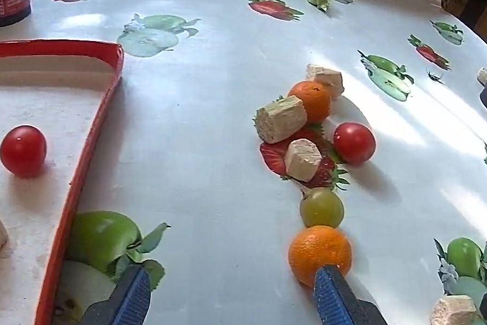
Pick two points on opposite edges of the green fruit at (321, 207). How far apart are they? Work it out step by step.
Physical size ≈ 2.8 cm
Opposite edges: (299, 207), (344, 207)
Size in the image = 344 - 299 = 45 px
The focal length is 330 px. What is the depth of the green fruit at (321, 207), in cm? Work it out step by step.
Depth = focal length * physical size / size in the image = 330 * 2.8 / 45 = 20.5 cm
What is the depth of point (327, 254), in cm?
16.5
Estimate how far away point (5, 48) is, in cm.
23.0
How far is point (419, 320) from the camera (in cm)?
17.8
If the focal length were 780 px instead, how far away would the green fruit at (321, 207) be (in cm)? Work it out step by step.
Depth = focal length * physical size / size in the image = 780 * 2.8 / 45 = 48.5 cm
